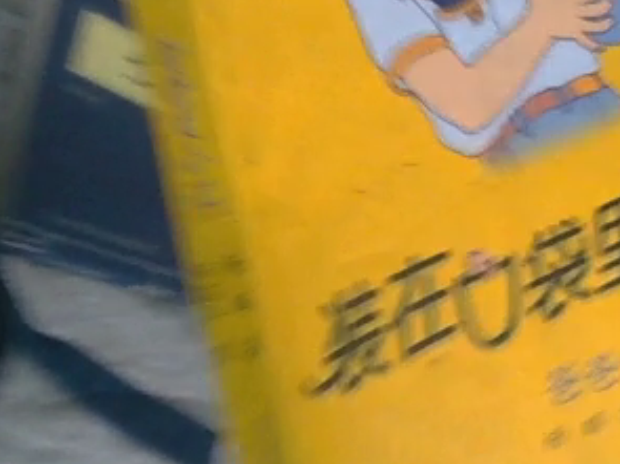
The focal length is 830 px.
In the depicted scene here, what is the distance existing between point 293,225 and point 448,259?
0.027 meters

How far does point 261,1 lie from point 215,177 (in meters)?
0.029

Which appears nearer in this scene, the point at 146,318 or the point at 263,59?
the point at 263,59

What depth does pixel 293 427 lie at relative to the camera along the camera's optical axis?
4.73 inches

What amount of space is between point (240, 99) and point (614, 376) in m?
0.079

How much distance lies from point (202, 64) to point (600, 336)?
8.1cm

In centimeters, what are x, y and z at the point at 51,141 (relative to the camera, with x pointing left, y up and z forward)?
(10.6, 3.7, 35.4)

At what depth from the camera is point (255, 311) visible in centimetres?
12.3

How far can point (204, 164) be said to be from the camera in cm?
12.7

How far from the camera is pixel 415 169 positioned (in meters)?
0.135

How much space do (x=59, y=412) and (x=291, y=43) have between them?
0.767 feet

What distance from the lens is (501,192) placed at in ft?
0.458

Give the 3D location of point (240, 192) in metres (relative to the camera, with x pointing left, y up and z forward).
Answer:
(0.010, 0.006, 0.125)

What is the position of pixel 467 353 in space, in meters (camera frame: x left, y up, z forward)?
(-0.026, -0.020, 0.132)

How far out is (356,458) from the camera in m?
0.122

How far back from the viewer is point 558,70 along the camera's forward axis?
0.148 meters

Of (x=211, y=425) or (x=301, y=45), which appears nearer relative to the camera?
(x=301, y=45)

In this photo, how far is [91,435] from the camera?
0.327m

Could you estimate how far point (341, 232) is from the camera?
0.423 feet

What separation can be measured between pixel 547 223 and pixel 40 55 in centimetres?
27.8

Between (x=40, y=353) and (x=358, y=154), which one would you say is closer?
(x=358, y=154)
